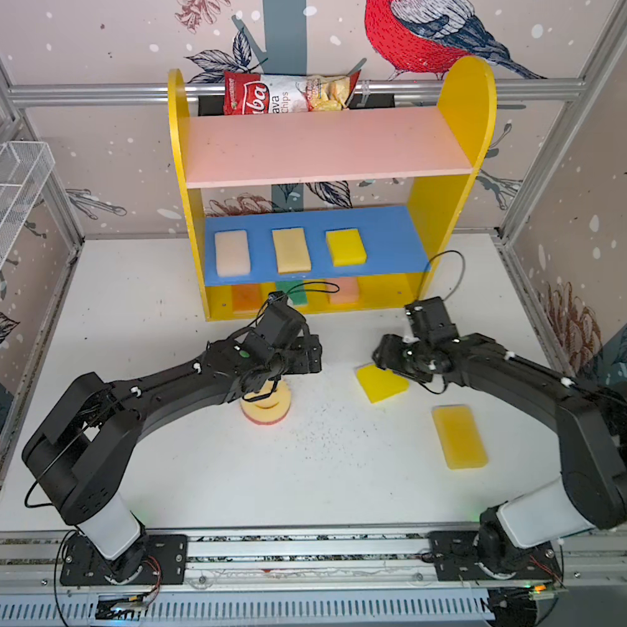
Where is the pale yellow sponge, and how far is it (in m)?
(293, 254), 0.980 m
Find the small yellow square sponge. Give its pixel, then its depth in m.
(346, 246), 0.995 m
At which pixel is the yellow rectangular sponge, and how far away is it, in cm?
(460, 438), 87.1 cm
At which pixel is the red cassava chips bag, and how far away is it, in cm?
(244, 92), 87.9 cm
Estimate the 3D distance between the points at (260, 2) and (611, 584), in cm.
116.0
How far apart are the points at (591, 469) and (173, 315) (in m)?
0.832
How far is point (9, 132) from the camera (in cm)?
93.9
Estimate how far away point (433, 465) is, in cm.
84.8
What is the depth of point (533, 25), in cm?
87.4
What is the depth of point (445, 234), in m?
0.897
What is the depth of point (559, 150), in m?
1.047
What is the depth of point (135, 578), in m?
0.726
